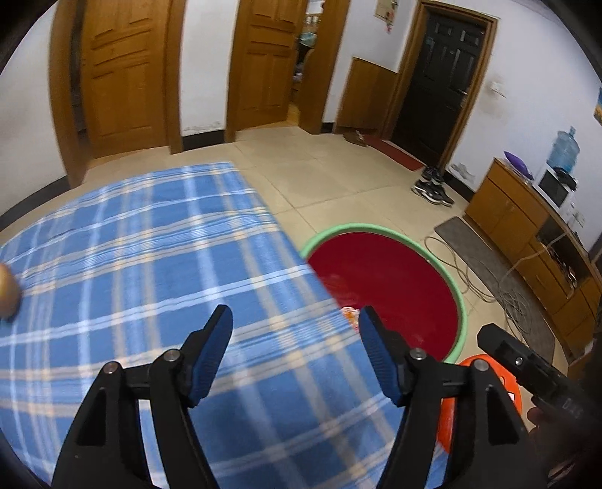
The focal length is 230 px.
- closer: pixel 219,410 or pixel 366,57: pixel 219,410
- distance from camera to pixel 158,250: 22.7 cm
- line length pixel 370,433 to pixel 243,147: 187.2 cm
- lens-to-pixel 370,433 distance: 13.8 cm
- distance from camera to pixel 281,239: 27.0 cm
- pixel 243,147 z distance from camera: 167.3 cm
